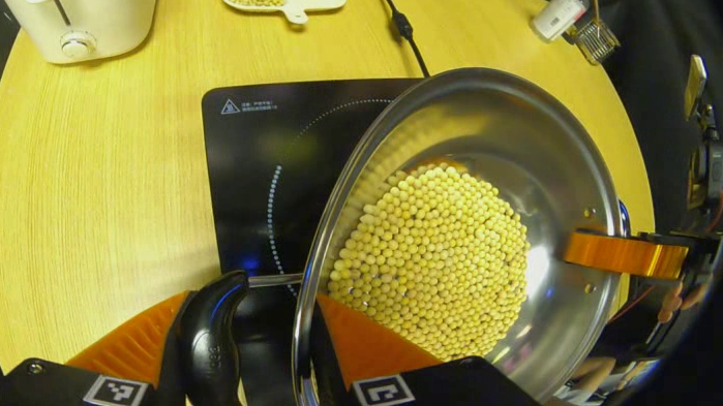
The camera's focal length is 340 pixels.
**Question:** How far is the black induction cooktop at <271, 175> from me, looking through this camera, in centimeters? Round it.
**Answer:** 21 cm

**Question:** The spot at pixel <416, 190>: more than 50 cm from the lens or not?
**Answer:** No

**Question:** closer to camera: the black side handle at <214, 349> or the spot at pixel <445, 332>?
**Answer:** The black side handle at <214, 349>

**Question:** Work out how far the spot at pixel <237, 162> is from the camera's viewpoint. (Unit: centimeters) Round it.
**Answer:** 21 cm

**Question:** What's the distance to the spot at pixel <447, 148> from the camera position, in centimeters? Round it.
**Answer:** 23 cm

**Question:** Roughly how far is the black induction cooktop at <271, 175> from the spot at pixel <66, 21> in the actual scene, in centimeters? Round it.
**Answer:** 22 cm

